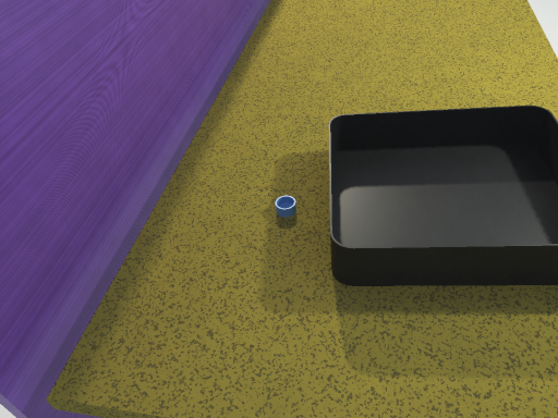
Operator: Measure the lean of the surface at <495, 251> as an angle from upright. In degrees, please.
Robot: 1
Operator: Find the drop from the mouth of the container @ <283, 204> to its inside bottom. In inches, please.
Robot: 0.5
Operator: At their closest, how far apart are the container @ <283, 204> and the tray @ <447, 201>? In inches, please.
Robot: 2.1
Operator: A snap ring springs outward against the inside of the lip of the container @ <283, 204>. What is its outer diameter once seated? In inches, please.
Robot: 1.1
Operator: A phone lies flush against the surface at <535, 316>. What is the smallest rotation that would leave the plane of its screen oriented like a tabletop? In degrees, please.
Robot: 0
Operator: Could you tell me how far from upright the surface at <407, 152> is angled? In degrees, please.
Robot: 89
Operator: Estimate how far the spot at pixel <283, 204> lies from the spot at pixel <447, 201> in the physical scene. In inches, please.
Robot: 10.0
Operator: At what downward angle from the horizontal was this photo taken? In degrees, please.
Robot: 43
